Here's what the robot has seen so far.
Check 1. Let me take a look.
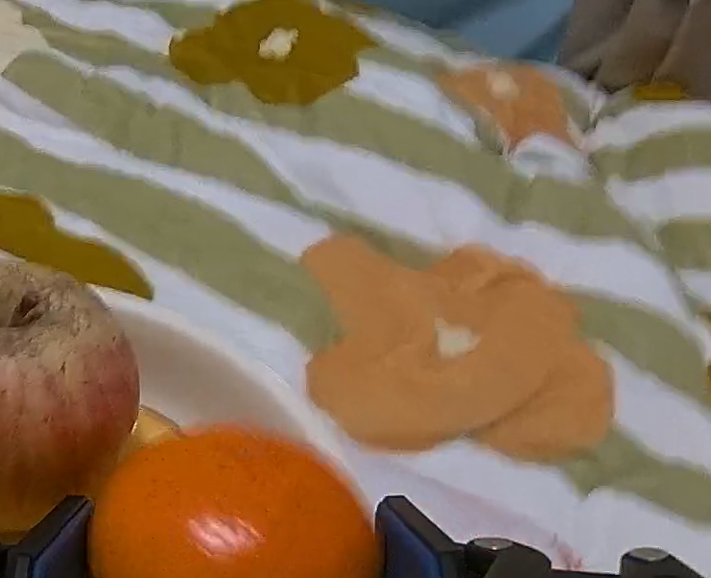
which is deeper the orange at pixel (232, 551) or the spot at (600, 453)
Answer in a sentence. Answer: From the camera's viewpoint, the farther of the orange at pixel (232, 551) and the spot at (600, 453) is the spot at (600, 453).
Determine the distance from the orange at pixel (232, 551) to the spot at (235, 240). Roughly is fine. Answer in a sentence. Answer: The distance of the orange at pixel (232, 551) from the spot at (235, 240) is about 48 cm.
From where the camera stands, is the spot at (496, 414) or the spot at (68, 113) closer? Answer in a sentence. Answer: Of the spot at (496, 414) and the spot at (68, 113), the one in front from the camera's view is the spot at (496, 414).
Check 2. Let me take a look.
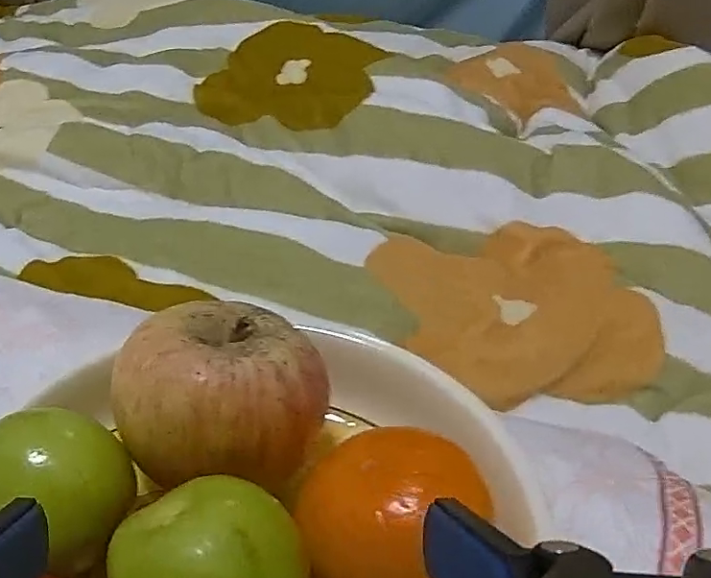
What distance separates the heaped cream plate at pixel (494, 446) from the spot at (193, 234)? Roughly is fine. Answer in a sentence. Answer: A straight line from the heaped cream plate at pixel (494, 446) to the spot at (193, 234) would be 51 cm long.
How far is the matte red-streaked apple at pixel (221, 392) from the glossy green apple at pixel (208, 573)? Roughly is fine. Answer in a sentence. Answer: The matte red-streaked apple at pixel (221, 392) and the glossy green apple at pixel (208, 573) are 6 cm apart.
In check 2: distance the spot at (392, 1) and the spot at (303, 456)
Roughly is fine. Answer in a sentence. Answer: The real-world distance between the spot at (392, 1) and the spot at (303, 456) is approximately 132 cm.
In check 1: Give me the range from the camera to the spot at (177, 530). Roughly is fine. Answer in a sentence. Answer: The depth of the spot at (177, 530) is 11 cm.
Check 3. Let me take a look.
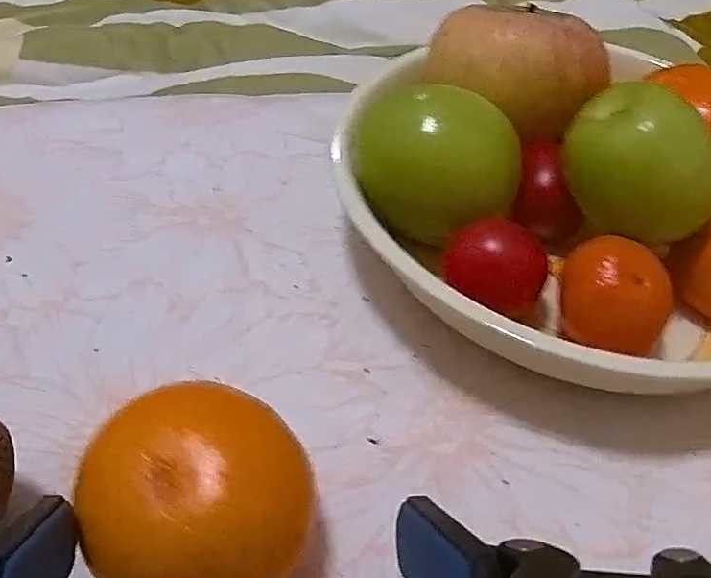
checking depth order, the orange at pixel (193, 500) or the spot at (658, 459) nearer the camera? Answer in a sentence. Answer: Looking at the orange at pixel (193, 500) and the spot at (658, 459), the camera sits closer to the orange at pixel (193, 500).
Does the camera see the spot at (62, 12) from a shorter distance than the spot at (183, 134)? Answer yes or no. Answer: No
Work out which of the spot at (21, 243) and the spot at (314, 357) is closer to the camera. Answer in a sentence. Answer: Comparing how far the spot at (21, 243) and the spot at (314, 357) are from the camera, the nearer is the spot at (314, 357).
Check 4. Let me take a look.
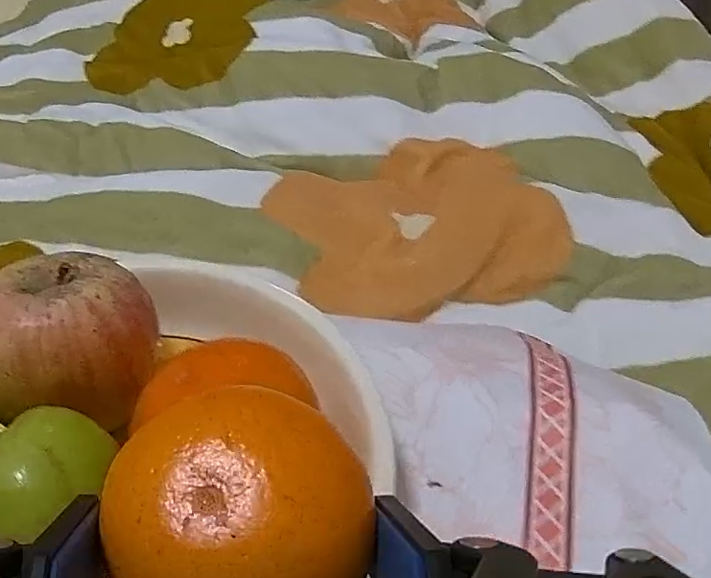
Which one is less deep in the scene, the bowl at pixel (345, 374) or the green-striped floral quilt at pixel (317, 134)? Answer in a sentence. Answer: Of the bowl at pixel (345, 374) and the green-striped floral quilt at pixel (317, 134), the shallower in depth is the bowl.
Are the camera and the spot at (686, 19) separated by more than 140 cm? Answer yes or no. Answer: No
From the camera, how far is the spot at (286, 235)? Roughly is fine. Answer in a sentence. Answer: The camera is separated from the spot at (286, 235) by 62 cm.
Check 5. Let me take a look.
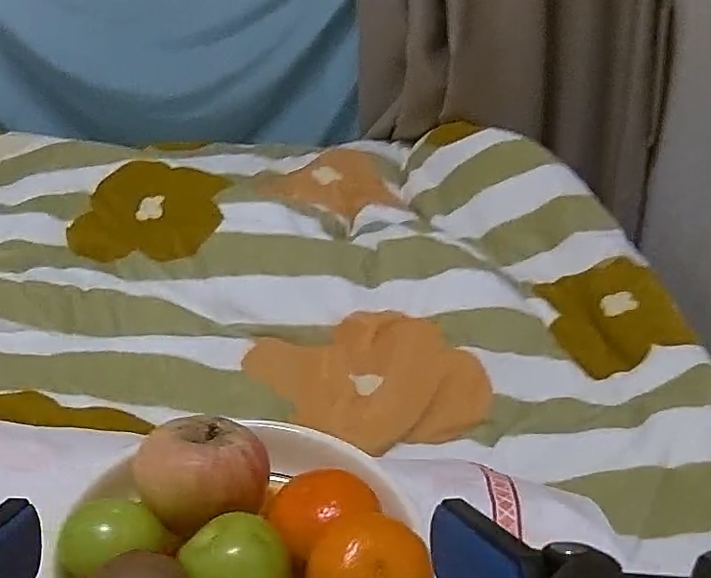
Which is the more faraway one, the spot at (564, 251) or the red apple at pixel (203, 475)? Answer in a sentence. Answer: Given the spot at (564, 251) and the red apple at pixel (203, 475), the farther one from the lens is the spot at (564, 251).
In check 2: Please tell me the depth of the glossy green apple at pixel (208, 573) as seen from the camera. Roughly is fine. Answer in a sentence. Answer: Relative to the camera, the glossy green apple at pixel (208, 573) sits at a depth of 16 cm.
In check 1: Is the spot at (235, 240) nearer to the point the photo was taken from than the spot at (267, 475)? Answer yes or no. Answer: No
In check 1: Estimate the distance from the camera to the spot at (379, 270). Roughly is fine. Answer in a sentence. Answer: The estimated depth of the spot at (379, 270) from the camera is 60 cm.
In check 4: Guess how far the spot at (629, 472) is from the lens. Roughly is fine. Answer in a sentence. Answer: Seen from the camera, the spot at (629, 472) lies at a depth of 24 cm.
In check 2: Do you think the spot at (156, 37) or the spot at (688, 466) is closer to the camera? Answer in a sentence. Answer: Measured from the camera, the closer of the spot at (156, 37) and the spot at (688, 466) is the spot at (688, 466).
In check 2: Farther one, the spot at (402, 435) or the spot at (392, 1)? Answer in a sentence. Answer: Out of the spot at (402, 435) and the spot at (392, 1), the one further from the camera is the spot at (392, 1).
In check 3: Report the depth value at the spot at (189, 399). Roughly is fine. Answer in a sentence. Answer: The spot at (189, 399) has a depth from the camera of 14 cm.
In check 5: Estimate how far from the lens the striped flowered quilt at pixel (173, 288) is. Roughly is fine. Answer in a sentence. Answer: As far as I can tell, the striped flowered quilt at pixel (173, 288) is 92 cm from the camera.
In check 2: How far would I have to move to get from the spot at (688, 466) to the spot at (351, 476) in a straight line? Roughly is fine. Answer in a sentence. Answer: The actual distance between the spot at (688, 466) and the spot at (351, 476) is close to 40 cm.
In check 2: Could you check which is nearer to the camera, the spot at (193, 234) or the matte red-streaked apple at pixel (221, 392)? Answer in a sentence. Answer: When the spot at (193, 234) and the matte red-streaked apple at pixel (221, 392) are compared by distance to the camera, the closer is the matte red-streaked apple at pixel (221, 392).
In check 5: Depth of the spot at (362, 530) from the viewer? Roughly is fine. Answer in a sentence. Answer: The range from the camera to the spot at (362, 530) is 31 cm.
